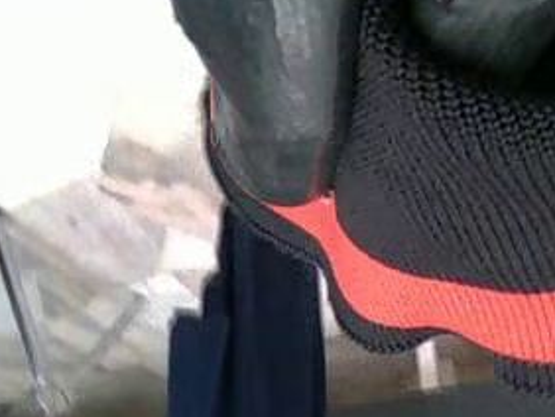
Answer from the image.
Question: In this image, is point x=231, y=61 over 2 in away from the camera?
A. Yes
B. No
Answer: A. Yes

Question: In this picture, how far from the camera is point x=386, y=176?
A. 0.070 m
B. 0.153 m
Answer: A. 0.070 m

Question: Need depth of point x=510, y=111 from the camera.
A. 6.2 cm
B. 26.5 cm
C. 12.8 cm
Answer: A. 6.2 cm

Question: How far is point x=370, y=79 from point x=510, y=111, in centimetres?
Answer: 1.2 cm

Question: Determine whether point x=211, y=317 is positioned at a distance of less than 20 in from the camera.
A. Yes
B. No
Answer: B. No

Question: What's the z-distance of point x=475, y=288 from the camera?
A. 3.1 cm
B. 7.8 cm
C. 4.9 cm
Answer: B. 7.8 cm

